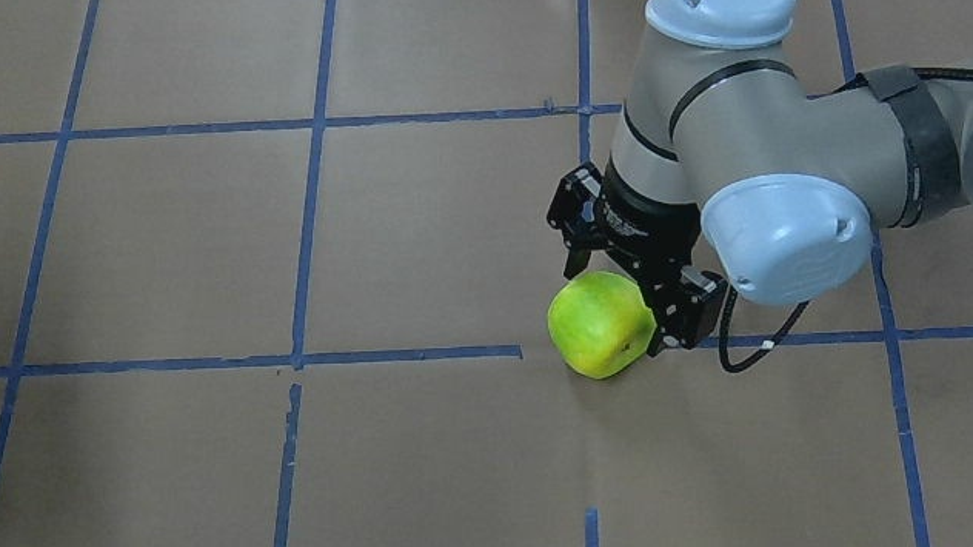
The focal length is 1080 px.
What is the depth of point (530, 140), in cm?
97.6
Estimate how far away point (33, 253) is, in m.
0.95
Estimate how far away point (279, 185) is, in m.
0.97
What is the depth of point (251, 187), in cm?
97.3
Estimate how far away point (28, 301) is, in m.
0.94
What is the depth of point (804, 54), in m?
0.99
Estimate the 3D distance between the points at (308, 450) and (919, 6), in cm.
68.8
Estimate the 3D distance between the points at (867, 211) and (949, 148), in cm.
4.9
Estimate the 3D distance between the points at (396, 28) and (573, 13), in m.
0.17
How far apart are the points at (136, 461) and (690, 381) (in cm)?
45.1
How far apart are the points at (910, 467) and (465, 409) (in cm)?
35.2
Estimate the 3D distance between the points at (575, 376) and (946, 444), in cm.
29.4
